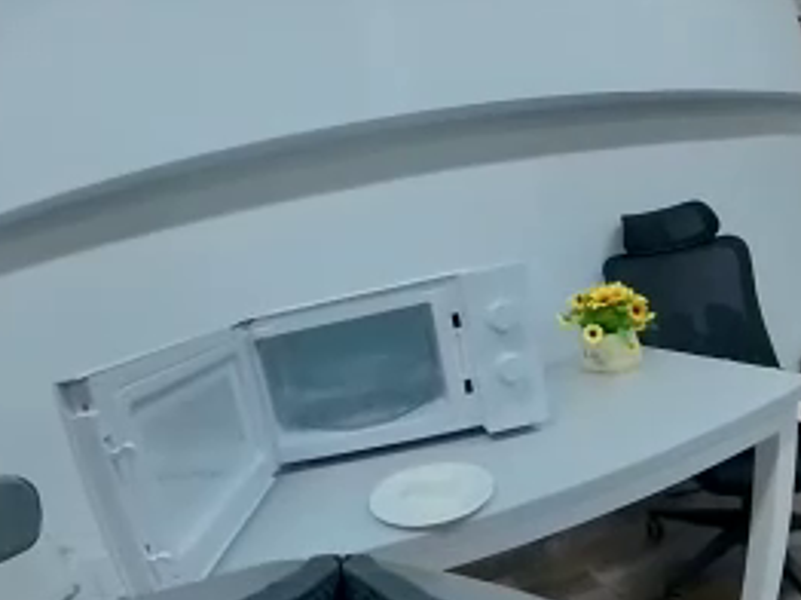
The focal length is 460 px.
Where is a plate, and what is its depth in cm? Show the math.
Pixel: (429, 494)
Opposite edges: (375, 511), (489, 478)
Size in the image = sqrt((489 - 375)**2 + (511 - 478)**2) = 119 px
Actual size ~ 14.5 cm
Depth = focal length * actual size / size in the image = 460 * 14.5 / 119 = 56.1 cm
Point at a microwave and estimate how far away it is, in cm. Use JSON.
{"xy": [178, 436], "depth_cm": 48.2}
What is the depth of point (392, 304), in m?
0.680
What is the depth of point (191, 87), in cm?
123.5
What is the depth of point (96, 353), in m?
1.378
